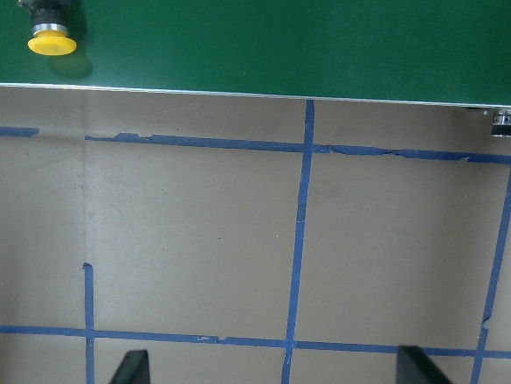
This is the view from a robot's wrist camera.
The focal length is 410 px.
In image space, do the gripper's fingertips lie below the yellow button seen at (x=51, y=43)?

Yes

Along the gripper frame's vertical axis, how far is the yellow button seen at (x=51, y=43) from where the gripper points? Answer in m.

Up: 0.178 metres

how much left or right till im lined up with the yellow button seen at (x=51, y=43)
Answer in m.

Left: 0.173 metres

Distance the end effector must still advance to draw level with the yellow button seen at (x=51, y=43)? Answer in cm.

20.4 centimetres

